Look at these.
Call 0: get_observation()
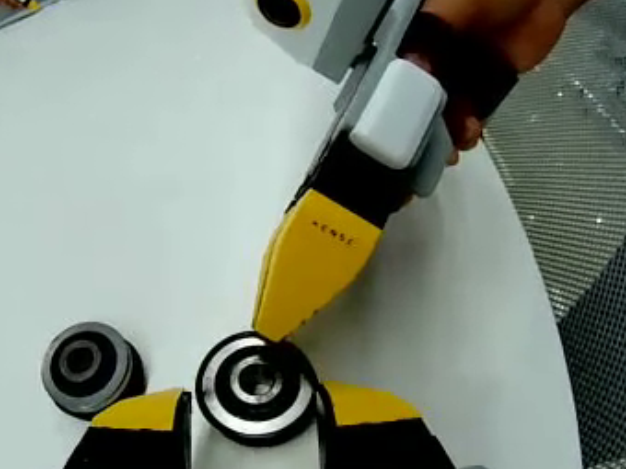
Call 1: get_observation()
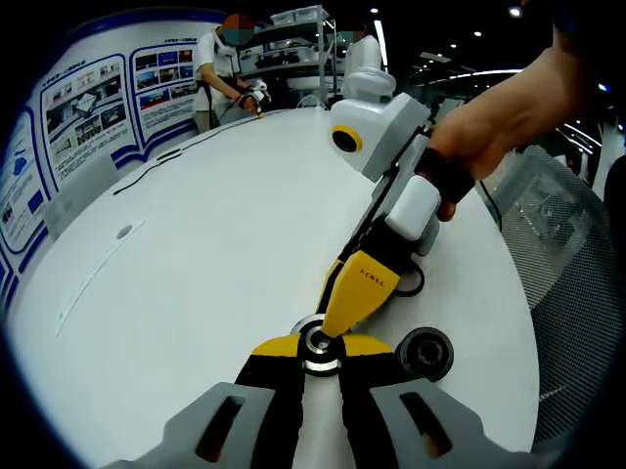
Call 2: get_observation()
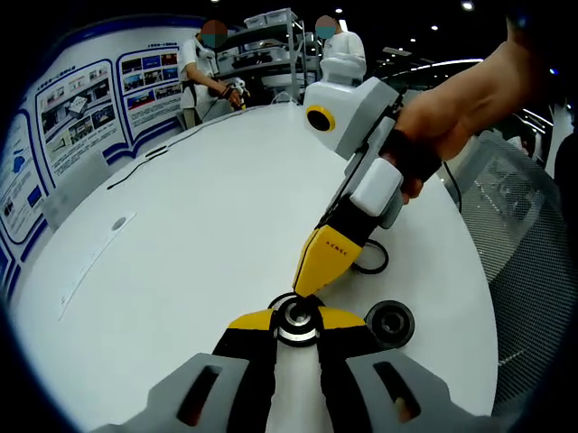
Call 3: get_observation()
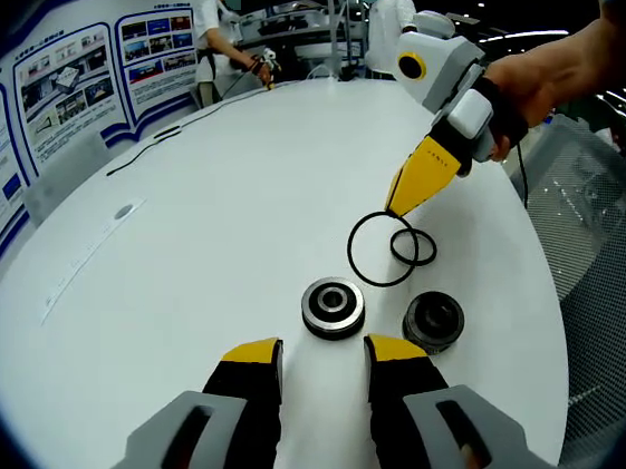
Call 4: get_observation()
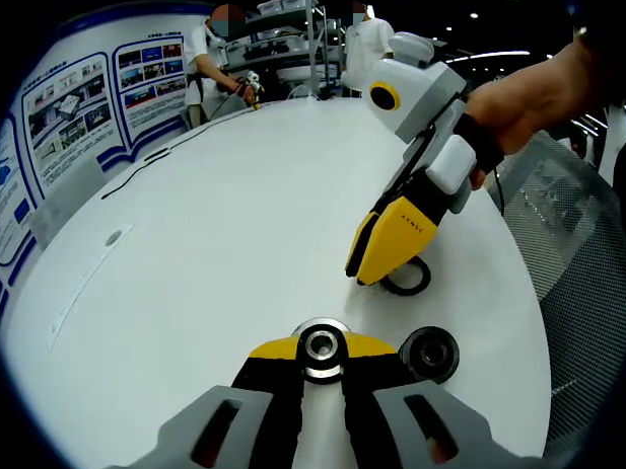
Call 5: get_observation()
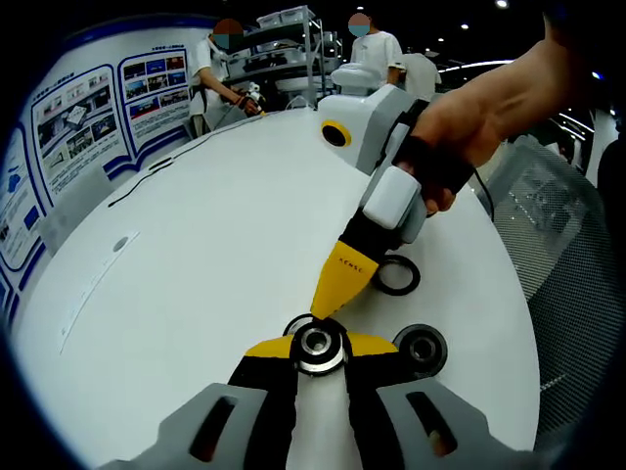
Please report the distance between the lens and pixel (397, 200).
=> 10.1 centimetres
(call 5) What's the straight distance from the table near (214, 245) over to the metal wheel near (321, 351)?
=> 18.2 centimetres
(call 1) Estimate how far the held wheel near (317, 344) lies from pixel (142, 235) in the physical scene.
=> 31.5 centimetres
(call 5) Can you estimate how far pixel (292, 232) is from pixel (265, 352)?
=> 16.8 centimetres
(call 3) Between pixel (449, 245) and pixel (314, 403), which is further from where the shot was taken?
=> pixel (449, 245)
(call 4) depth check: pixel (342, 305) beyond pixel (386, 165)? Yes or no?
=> no
